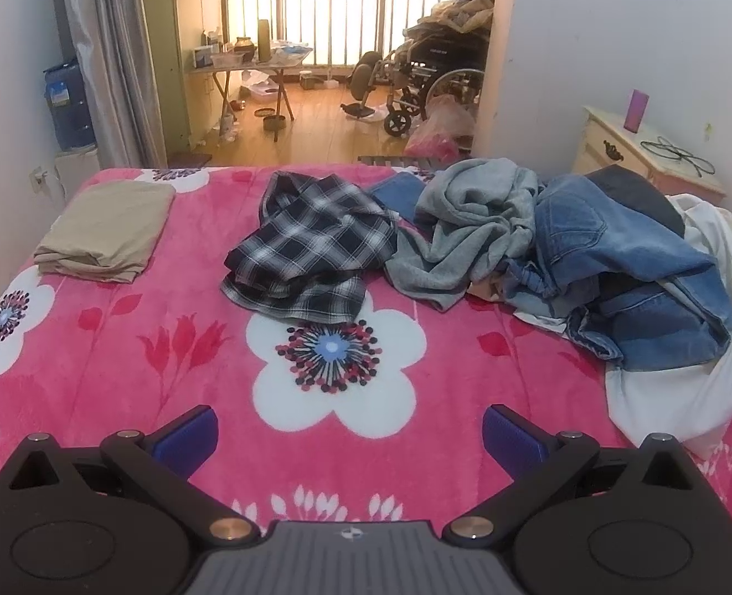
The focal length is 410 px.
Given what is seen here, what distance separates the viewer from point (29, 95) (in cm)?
105.9

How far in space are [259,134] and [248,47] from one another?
538mm

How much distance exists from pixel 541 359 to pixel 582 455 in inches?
19.34

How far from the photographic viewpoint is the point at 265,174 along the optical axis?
0.822 meters

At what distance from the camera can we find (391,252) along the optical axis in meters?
0.612

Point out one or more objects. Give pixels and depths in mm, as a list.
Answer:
- white garment [688, 390]: 397 mm
- jeans [627, 263]: 461 mm
- plaid shirt [309, 252]: 548 mm
- grey sweatshirt [467, 230]: 608 mm
- pink floral blanket [134, 374]: 459 mm
- finished beige folded garment [107, 232]: 605 mm

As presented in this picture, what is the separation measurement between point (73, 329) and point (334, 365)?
39.2 centimetres

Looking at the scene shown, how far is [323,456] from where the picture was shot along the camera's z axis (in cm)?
40.7

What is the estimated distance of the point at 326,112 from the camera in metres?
2.474

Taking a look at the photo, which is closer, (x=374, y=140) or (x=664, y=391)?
(x=664, y=391)

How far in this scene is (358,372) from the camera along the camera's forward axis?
49.0 centimetres

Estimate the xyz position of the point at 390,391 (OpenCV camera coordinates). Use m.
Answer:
(0.029, 0.109, 0.473)

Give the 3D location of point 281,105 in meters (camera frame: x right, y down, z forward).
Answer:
(-0.549, -1.271, 2.502)

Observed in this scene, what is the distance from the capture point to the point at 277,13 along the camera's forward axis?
8.397 ft

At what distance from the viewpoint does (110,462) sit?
70 millimetres

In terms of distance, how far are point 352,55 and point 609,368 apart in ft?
10.120

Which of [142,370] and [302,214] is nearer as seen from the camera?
[142,370]

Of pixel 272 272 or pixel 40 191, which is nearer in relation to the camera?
pixel 272 272
